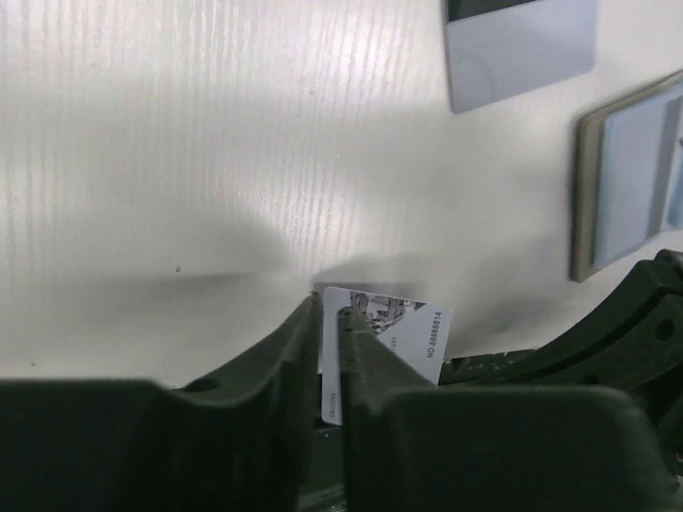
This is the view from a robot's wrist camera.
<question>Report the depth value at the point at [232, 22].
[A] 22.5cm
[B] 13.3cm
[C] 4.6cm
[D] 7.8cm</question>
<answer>[B]</answer>
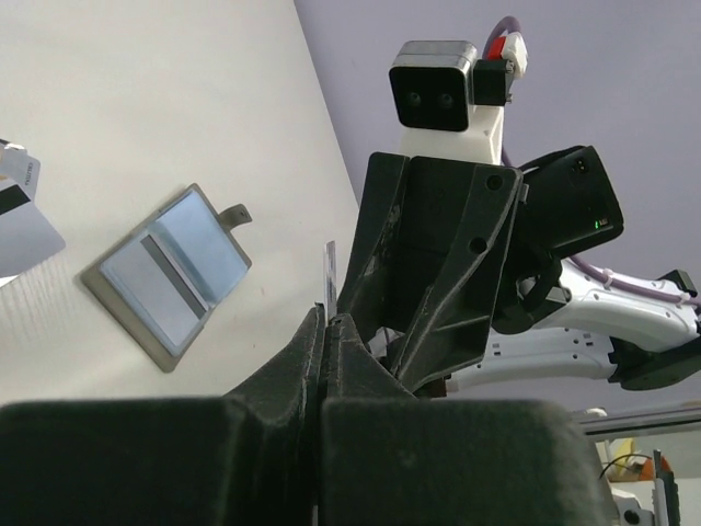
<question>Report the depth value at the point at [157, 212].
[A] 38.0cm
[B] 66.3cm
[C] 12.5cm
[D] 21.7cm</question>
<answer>[A]</answer>
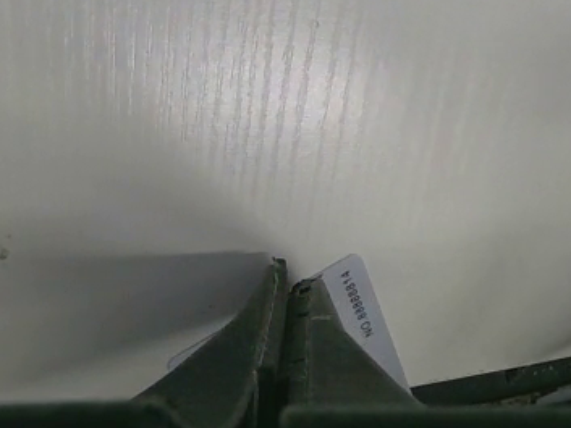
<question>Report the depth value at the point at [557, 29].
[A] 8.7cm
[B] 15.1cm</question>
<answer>[B]</answer>
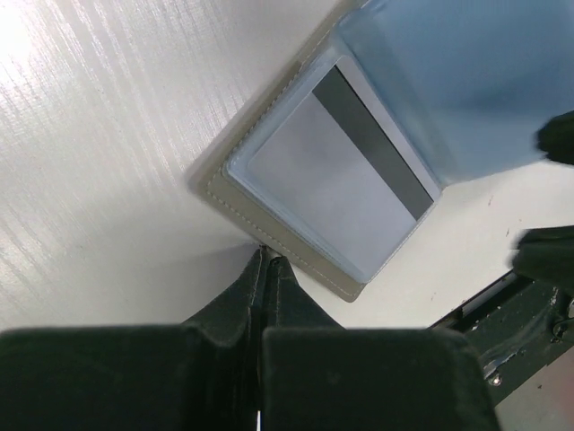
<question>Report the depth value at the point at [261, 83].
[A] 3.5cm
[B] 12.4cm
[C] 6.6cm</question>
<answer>[B]</answer>
